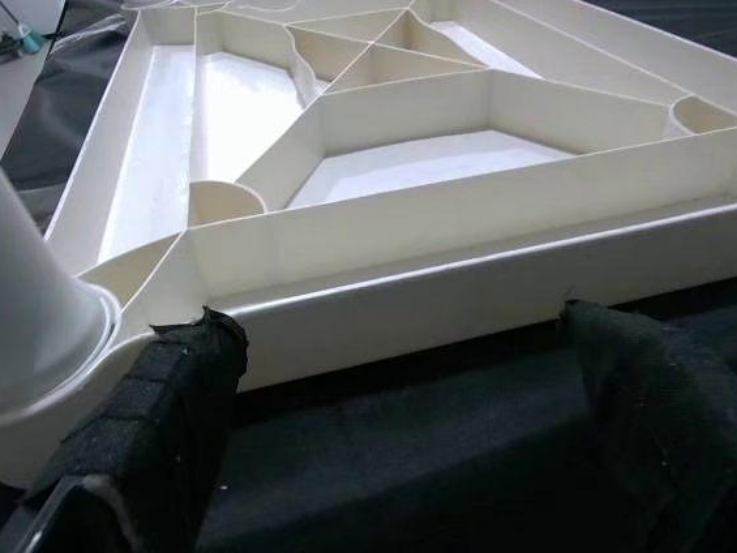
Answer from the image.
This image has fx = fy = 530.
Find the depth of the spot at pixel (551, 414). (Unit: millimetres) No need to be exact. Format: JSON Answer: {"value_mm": 154}
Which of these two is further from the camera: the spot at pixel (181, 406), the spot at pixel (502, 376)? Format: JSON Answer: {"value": "spot at pixel (502, 376)"}
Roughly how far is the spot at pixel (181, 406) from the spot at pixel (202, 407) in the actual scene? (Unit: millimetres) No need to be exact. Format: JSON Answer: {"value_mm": 8}
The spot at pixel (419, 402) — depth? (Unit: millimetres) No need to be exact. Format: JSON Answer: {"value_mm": 159}
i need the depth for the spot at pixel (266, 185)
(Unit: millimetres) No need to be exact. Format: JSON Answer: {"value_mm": 213}
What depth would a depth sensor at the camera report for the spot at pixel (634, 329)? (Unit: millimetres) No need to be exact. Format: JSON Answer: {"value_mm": 82}
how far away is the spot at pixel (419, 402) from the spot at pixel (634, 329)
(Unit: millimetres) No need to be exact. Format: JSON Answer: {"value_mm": 87}
